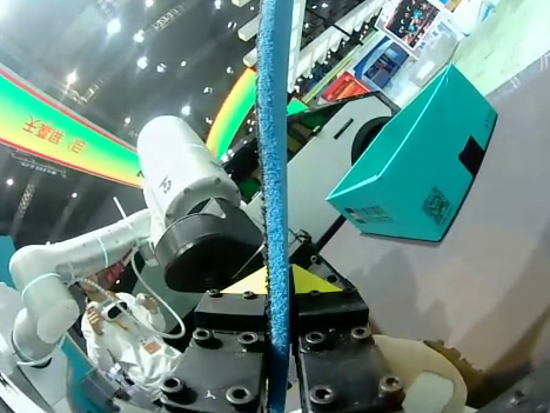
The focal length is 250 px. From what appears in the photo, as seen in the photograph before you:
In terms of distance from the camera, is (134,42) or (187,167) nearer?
(187,167)

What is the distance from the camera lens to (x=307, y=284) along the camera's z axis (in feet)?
0.315

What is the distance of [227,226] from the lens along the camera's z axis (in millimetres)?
198

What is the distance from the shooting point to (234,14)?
520.6 centimetres

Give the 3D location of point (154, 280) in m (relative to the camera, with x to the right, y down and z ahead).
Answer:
(-1.340, 0.860, 2.487)

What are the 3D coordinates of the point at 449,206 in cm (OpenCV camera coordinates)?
(25.6, 0.8, 30.3)

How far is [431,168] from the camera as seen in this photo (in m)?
0.306

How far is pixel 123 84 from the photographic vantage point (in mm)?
4613

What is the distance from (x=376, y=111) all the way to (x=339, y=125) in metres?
0.558

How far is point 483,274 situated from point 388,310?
15.0 centimetres

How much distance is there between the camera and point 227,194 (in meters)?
0.269

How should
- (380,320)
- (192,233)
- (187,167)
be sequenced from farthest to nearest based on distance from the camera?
(380,320), (187,167), (192,233)

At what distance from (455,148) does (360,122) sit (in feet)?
8.511

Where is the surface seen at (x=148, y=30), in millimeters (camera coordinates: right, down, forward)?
(-2967, -3909, 4097)

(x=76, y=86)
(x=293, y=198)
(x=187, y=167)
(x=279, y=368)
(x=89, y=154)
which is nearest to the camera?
(x=279, y=368)

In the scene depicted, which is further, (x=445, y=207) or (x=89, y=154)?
(x=89, y=154)

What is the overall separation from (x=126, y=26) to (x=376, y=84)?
685.6 cm

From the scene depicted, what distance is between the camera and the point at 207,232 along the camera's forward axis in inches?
6.83

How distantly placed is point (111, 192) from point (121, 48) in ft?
12.603

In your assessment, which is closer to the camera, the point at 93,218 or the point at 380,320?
the point at 380,320

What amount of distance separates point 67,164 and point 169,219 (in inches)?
252.02

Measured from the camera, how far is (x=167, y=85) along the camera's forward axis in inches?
216.20

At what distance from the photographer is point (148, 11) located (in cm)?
374.5
